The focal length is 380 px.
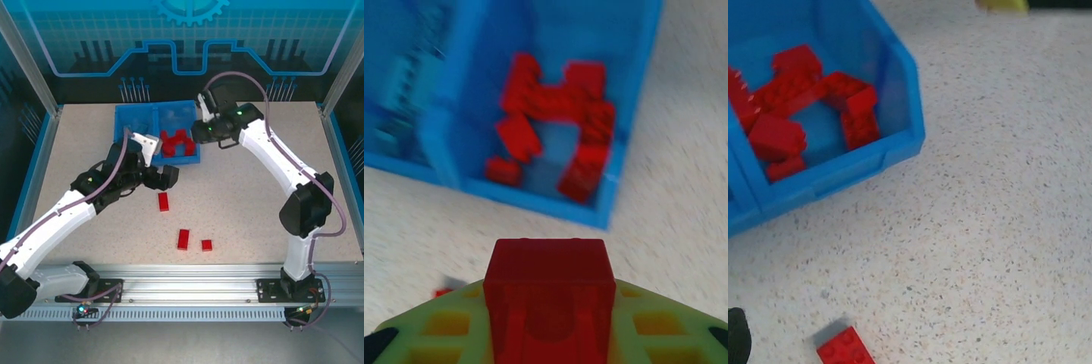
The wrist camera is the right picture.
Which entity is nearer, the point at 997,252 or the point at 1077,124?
the point at 997,252

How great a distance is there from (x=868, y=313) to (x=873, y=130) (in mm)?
172

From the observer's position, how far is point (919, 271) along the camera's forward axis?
0.339m

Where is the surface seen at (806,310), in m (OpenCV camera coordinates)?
(-0.085, 0.106, 0.308)

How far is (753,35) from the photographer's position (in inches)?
16.73

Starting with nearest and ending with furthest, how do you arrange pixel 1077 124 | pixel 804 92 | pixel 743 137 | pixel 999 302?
pixel 743 137, pixel 999 302, pixel 804 92, pixel 1077 124

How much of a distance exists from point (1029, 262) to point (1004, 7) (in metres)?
0.266

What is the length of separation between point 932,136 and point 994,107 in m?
0.092

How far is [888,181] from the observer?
0.376 m

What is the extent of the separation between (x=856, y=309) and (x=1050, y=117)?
1.041 feet

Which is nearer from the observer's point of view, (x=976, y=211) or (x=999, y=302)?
(x=999, y=302)

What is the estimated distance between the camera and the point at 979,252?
1.169 feet

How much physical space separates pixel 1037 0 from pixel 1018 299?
274 millimetres

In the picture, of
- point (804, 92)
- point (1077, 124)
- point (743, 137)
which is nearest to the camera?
point (743, 137)

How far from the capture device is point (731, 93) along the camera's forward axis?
0.352 meters

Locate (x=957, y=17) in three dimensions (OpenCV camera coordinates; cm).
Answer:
(6.5, -22.3, 50.9)

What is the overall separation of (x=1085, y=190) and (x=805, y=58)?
0.332m

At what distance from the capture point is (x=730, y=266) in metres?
0.315

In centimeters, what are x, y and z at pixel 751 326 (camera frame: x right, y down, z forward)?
(-12.5, 11.5, 29.6)

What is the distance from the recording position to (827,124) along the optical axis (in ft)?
1.280

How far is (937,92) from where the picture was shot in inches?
17.38

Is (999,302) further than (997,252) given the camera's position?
No

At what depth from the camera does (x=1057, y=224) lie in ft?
1.263
